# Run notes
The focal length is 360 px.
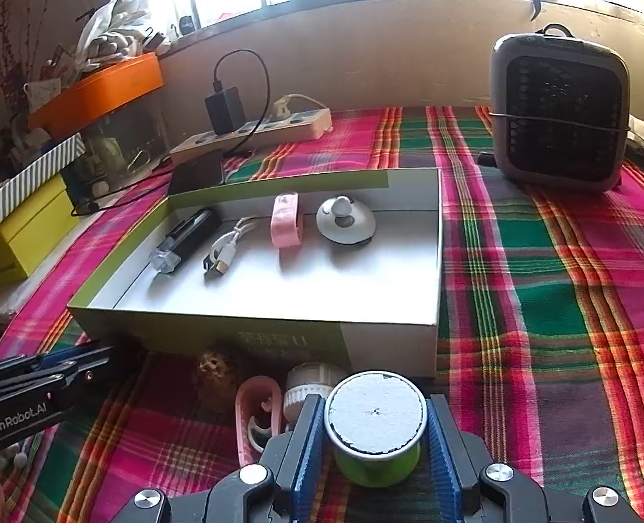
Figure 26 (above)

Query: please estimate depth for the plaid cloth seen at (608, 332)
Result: 140 millimeters
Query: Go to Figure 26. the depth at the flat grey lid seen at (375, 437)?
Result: 101 millimeters
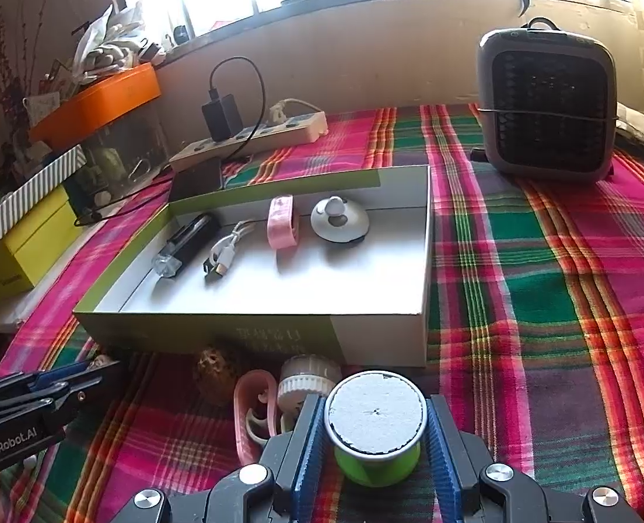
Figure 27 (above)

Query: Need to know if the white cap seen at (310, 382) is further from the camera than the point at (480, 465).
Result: yes
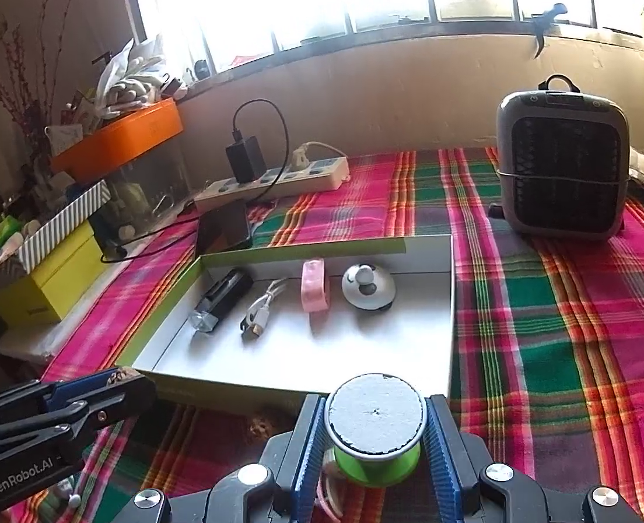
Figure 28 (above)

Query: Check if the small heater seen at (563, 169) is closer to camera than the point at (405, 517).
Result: no
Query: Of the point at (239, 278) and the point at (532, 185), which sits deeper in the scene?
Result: the point at (239, 278)
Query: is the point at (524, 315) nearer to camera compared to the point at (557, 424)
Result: no
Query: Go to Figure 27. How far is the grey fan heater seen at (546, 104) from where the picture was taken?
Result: 223 millimeters
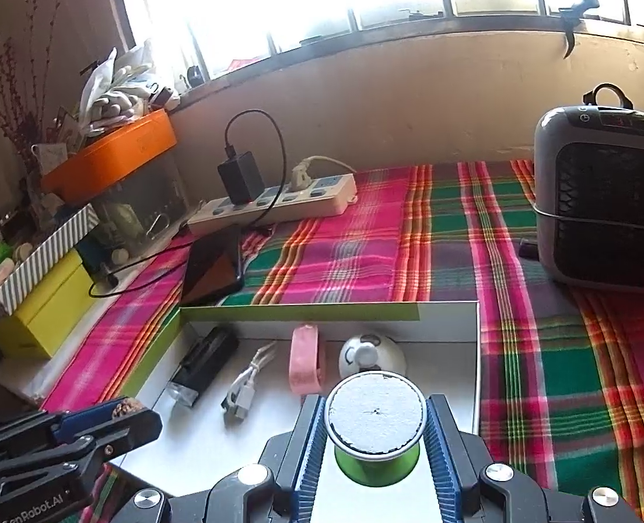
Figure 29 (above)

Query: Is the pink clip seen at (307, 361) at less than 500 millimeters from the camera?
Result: yes
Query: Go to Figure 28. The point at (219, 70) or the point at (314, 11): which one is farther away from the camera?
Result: the point at (219, 70)
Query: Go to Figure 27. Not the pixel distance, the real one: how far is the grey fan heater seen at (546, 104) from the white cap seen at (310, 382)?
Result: 264 millimeters
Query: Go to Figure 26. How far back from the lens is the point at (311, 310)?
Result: 201 millimeters
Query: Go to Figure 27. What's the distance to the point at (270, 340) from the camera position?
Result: 166 millimeters
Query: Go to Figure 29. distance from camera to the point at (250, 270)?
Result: 382 millimeters
